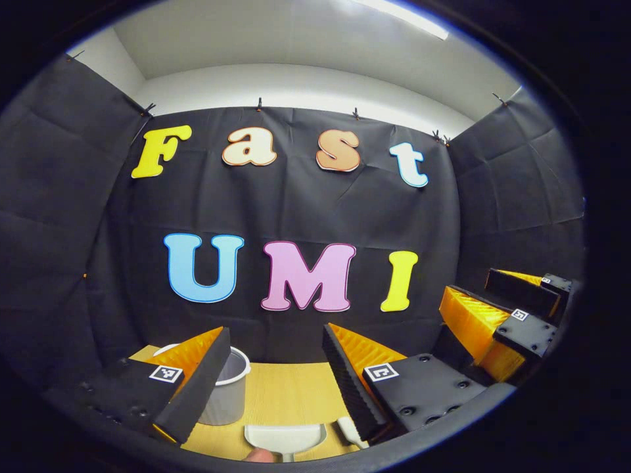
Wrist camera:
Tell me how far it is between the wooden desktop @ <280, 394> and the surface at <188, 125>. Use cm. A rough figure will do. 90 cm
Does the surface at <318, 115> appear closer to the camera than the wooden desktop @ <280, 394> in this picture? nope
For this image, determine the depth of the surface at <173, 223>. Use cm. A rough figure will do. 47 cm
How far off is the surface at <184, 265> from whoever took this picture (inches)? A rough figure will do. 18 in
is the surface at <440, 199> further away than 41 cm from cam yep
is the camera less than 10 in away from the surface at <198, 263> nope
